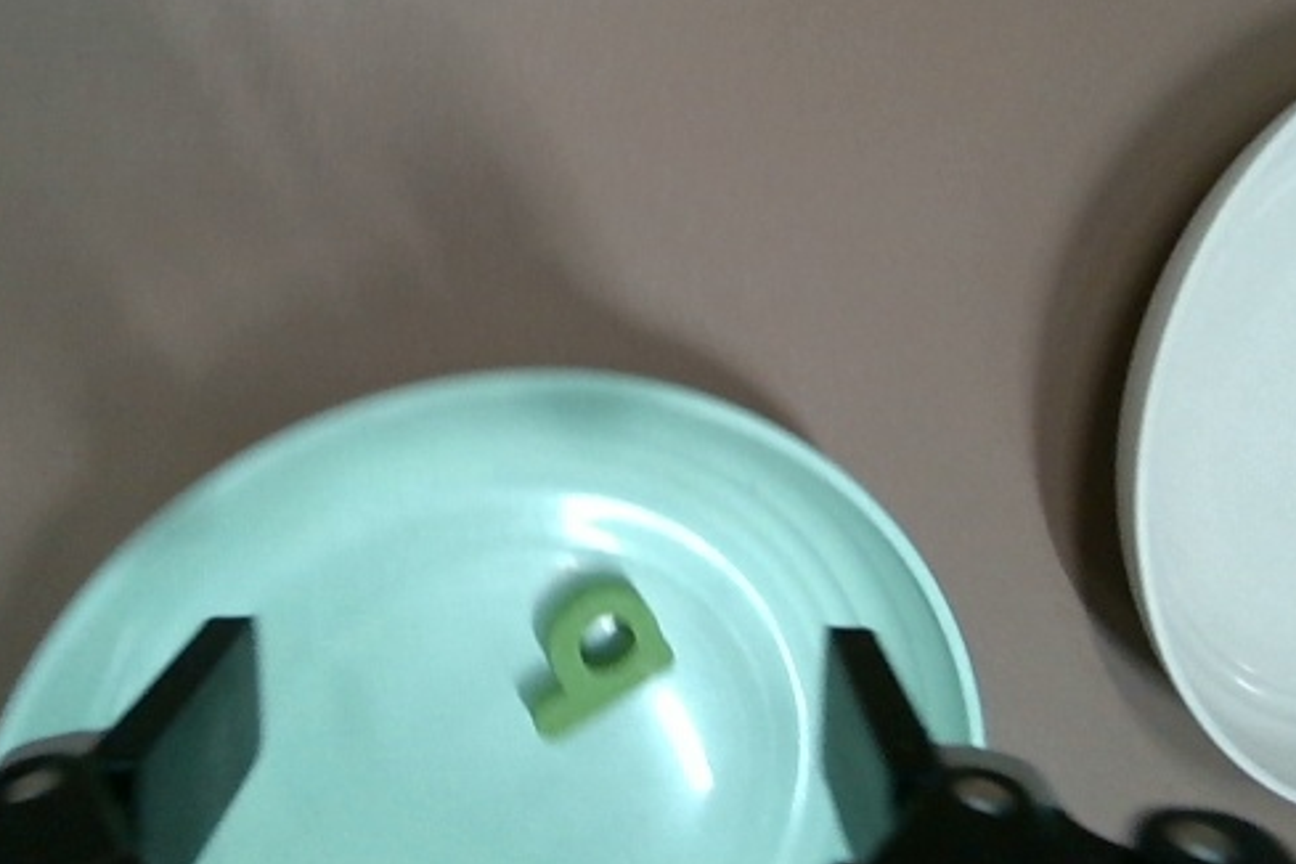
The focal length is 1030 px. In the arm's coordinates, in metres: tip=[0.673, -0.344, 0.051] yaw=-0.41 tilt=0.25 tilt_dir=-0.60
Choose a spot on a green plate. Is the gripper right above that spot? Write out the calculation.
Green plate: at (541, 597)
Going straight down, the gripper lands at: (498, 562)
Offset right in the image ≈ 0.009 m
Offset up in the image ≈ -0.009 m
Image right, in the arm's axes = (cos(yaw), sin(yaw)) = (cos(-0.41), sin(-0.41)) = (0.917, -0.399)
Image up, in the arm's axes = (-sin(yaw), cos(yaw)) = (0.399, 0.917)
Move = offset right * image right + offset up * image up = 0.009 * (0.917, -0.399) + (-0.009) * (0.399, 0.917) = (0.005, -0.012) m
New position = tip + move = (0.673, -0.344) + (0.005, -0.012) = (0.678, -0.356) m
Distance to move = sqrt(0.005^2 + (-0.012)^2) = 0.013 m
Lined up (within 0.02 m)? 0.013 < 0.02, so yes
